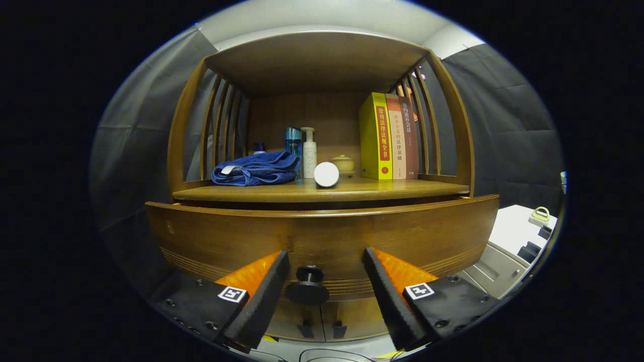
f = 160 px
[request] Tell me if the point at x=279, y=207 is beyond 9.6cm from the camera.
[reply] Yes
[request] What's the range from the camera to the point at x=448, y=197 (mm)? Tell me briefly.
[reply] Along the camera's viewing axis, the point at x=448, y=197 is 227mm out.
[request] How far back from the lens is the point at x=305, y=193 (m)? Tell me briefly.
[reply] Looking through the camera, the point at x=305, y=193 is about 0.219m away.
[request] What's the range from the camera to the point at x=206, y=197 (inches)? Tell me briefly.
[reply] Seen from the camera, the point at x=206, y=197 lies at a depth of 8.3in.
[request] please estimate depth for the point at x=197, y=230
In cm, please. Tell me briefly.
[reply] In camera coordinates, the point at x=197, y=230 has a depth of 14.9cm.
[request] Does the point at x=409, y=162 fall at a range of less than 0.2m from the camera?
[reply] No
